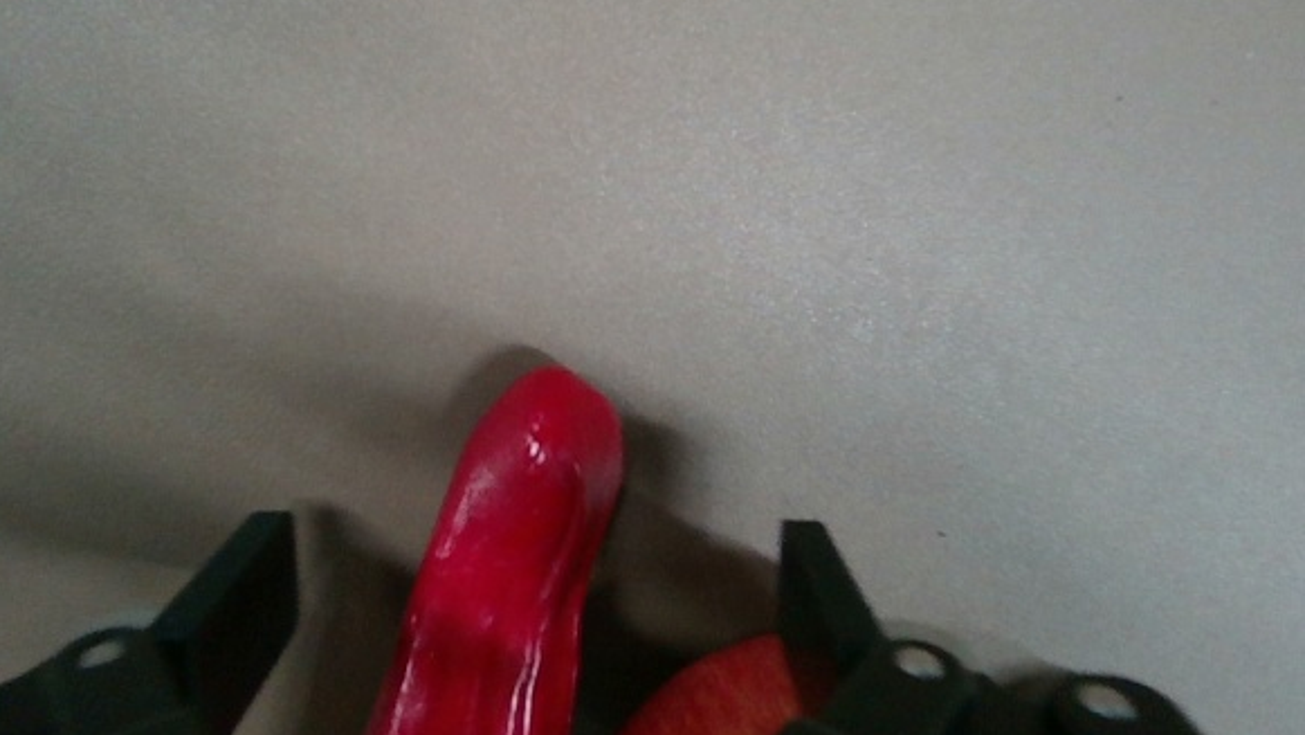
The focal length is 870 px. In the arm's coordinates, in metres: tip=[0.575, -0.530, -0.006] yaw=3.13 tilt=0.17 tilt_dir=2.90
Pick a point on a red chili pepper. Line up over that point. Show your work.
Red chili pepper: at (479, 691)
Going straight down, the gripper lands at: (538, 575)
Offset right in the picture ≈ -0.012 m
Offset up in the picture ≈ -0.001 m
Picture right, in the arm's axes = (cos(yaw), sin(yaw)) = (cos(3.13), sin(3.13)) = (-1.000, 0.012)
Picture up, in the arm's axes = (-sin(yaw), cos(yaw)) = (-0.012, -1.000)
Move = offset right × picture right + offset up × picture up = -0.012 × (-1.000, 0.012) + (-0.001) × (-0.012, -1.000) = (0.012, 0.001) m
Goal = tip + move = (0.575, -0.530) + (0.012, 0.001) = (0.587, -0.529) m
Distance to move = √(0.012² + 0.001²) = 0.012 m
Lined up to begin with (within 0.02 m)? 0.012 < 0.02, so yes
